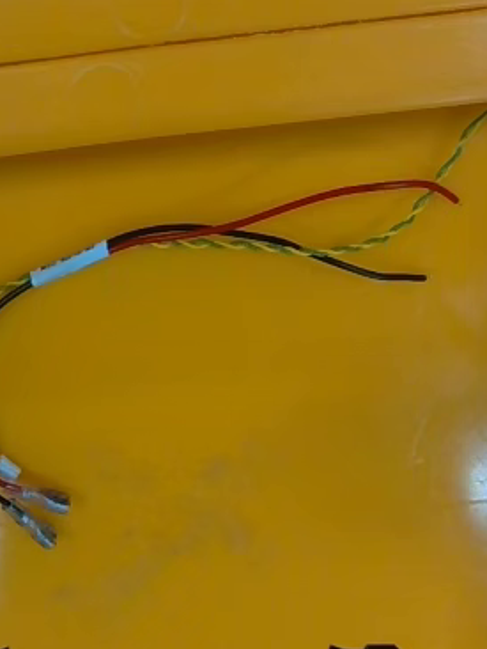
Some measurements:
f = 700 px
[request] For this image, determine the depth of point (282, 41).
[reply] Around 12.0 cm.
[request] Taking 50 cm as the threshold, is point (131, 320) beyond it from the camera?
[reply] No.
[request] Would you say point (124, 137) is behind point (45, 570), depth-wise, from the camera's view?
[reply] No.
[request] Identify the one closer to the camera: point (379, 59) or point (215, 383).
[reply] Point (379, 59).
